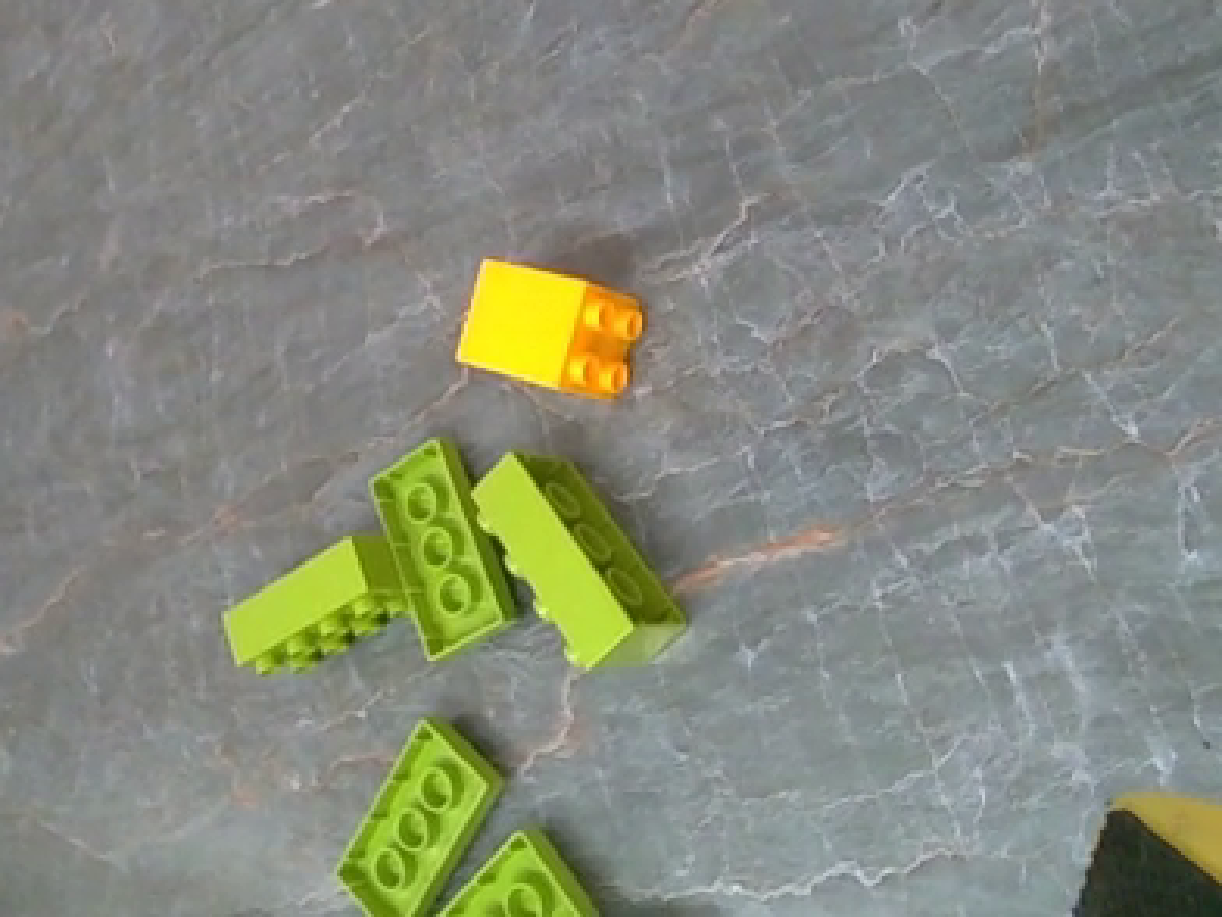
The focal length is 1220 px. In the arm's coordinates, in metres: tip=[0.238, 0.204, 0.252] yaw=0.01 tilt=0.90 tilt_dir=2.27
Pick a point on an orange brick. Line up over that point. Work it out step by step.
Orange brick: pixel (553, 329)
Where the gripper would land: (1125, 698)
Offset right in the picture ≈ -0.132 m
Offset up in the picture ≈ 0.100 m
Picture right, in the arm's axes = (cos(yaw), sin(yaw)) = (cos(0.01), sin(0.01)) = (1.000, 0.010)
Picture up, in the arm's axes = (-sin(yaw), cos(yaw)) = (-0.010, 1.000)
Move = offset right * picture right + offset up * picture up = -0.132 * (1.000, 0.010) + 0.100 * (-0.010, 1.000) = (-0.133, 0.099) m
Goal = tip + move = (0.238, 0.204) + (-0.133, 0.099) = (0.105, 0.303) m
Distance to move = sqrt((-0.133)^2 + 0.099^2) = 0.166 m
Already lined up (within 0.02 m)? 0.166 >= 0.02, so no
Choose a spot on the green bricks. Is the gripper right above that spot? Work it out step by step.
Green bricks: pixel (447, 541)
Where the gripper would land: (1125, 698)
Offset right in the picture ≈ -0.187 m
Offset up in the picture ≈ 0.044 m
Picture right, in the arm's axes = (cos(yaw), sin(yaw)) = (cos(0.01), sin(0.01)) = (1.000, 0.010)
Picture up, in the arm's axes = (-sin(yaw), cos(yaw)) = (-0.010, 1.000)
Move = offset right * picture right + offset up * picture up = -0.187 * (1.000, 0.010) + 0.044 * (-0.010, 1.000) = (-0.187, 0.042) m
Goal = tip + move = (0.238, 0.204) + (-0.187, 0.042) = (0.051, 0.246) m
Distance to move = sqrt((-0.187)^2 + 0.042^2) = 0.192 m
Lined up (within 0.02 m)? 0.192 >= 0.02, so no
